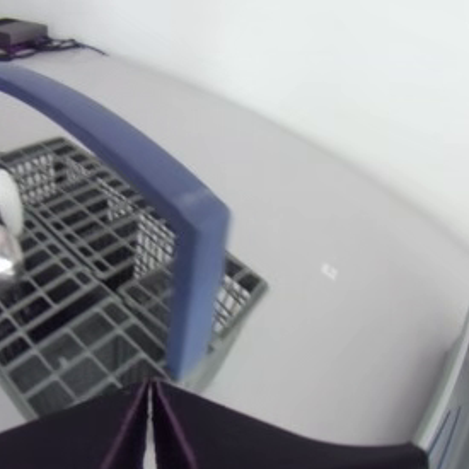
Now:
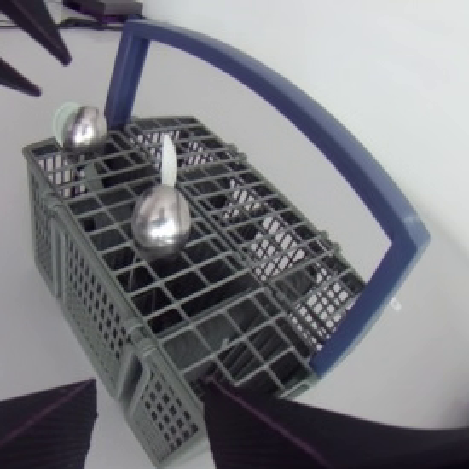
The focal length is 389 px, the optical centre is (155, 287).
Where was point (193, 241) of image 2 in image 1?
[41, 265]
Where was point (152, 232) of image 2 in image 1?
out of view
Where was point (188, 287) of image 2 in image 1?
[38, 307]
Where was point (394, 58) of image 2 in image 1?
[294, 17]
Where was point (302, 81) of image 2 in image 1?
[209, 63]
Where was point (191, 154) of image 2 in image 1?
[52, 171]
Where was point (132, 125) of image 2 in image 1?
out of view
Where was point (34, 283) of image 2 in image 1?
out of view
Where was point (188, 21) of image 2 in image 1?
[92, 30]
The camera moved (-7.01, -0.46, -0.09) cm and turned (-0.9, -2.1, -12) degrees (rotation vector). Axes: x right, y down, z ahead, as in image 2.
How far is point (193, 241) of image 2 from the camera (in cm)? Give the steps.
Same point in image 1: (41, 265)
Lens distortion: small
With the camera's turn undone = (41, 265) rotated by (0.9, 2.1, 12) degrees = (64, 238)
Parallax in x = 64 − 193 = -129 px
Pixels from centre = 64 − 155 = -91 px
Depth = (focal length × move right − pixels from centre × move ahead) ÷ parallax = (389 × (-7.01) − (-91) × (-0.09)) ÷ (-129) = (-2726.89 − 8.19) ÷ (-129) = -2735.08 ÷ (-129) = 21.2 cm
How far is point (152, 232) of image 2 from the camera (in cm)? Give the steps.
Same point in image 1: out of view, so can't triangulate
Estimated depth ≈ 18.3 cm
